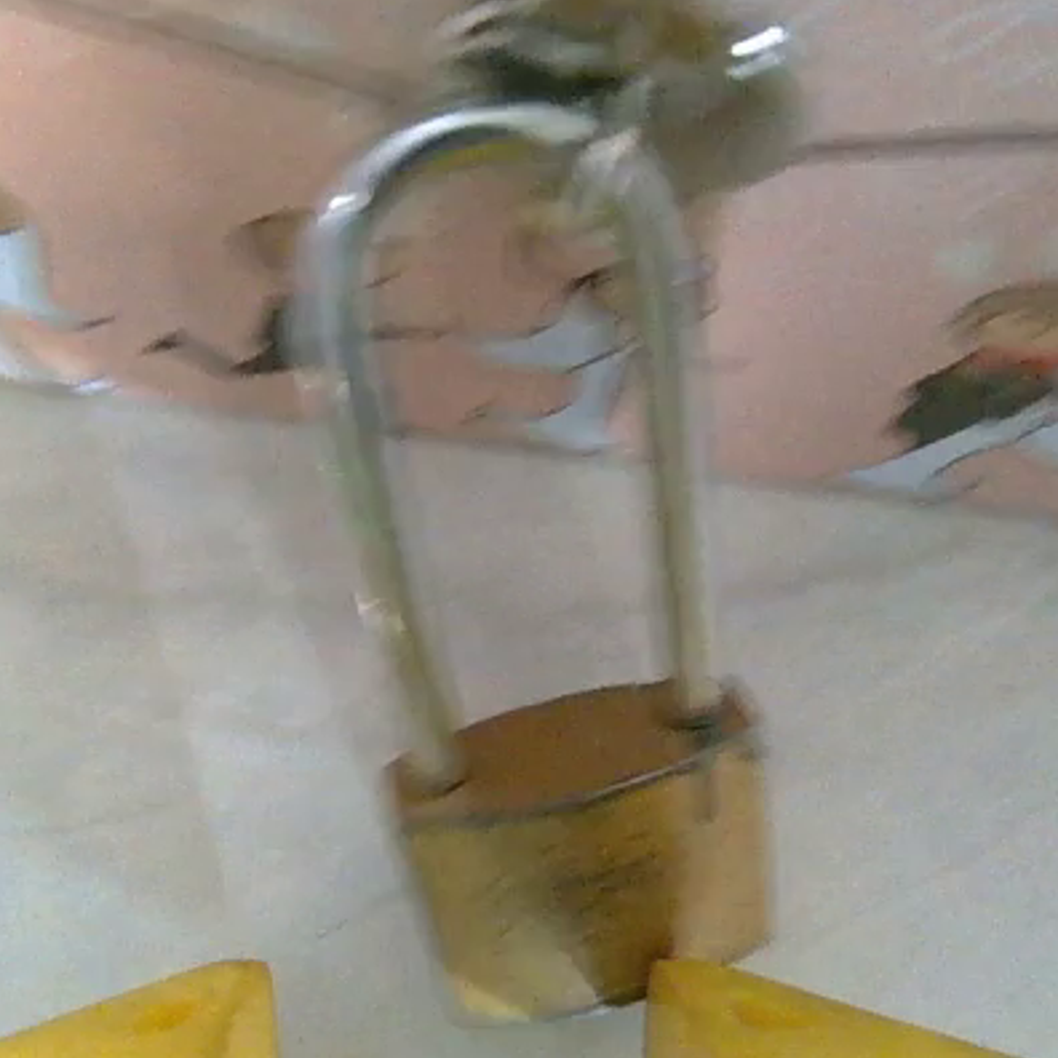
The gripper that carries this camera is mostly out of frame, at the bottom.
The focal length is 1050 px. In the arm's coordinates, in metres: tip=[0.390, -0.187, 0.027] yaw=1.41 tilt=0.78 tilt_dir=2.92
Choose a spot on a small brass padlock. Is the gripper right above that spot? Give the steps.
Small brass padlock: pixel (586, 848)
Where the gripper would land: (458, 1020)
Offset right in the picture ≈ 0.009 m
Offset up in the picture ≈ 0.014 m
Picture right, in the arm's axes = (cos(yaw), sin(yaw)) = (cos(1.41), sin(1.41)) = (0.160, 0.987)
Picture up, in the arm's axes = (-sin(yaw), cos(yaw)) = (-0.987, 0.160)
Move = offset right × picture right + offset up × picture up = 0.009 × (0.160, 0.987) + 0.014 × (-0.987, 0.160) = (-0.012, 0.011) m
New position = tip + move = (0.390, -0.187) + (-0.012, 0.011) = (0.378, -0.176) m
Length of the move = √((-0.012)² + 0.011²) = 0.016 m
Lined up (within 0.02 m)? 0.016 < 0.02, so yes
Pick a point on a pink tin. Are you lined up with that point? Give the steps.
Pink tin: pixel (145, 220)
Where the gripper would land: (458, 1020)
Offset right in the picture ≈ -0.028 m
Offset up in the picture ≈ 0.063 m
Picture right, in the arm's axes = (cos(yaw), sin(yaw)) = (cos(1.41), sin(1.41)) = (0.160, 0.987)
Picture up, in the arm's axes = (-sin(yaw), cos(yaw)) = (-0.987, 0.160)
Move = offset right × picture right + offset up × picture up = -0.028 × (0.160, 0.987) + 0.063 × (-0.987, 0.160) = (-0.067, -0.018) m
New position = tip + move = (0.390, -0.187) + (-0.067, -0.018) = (0.323, -0.205) m
Length of the move = √((-0.067)² + (-0.018)²) = 0.069 m
Lined up (within 0.02 m)? 0.069 ≥ 0.02, so no
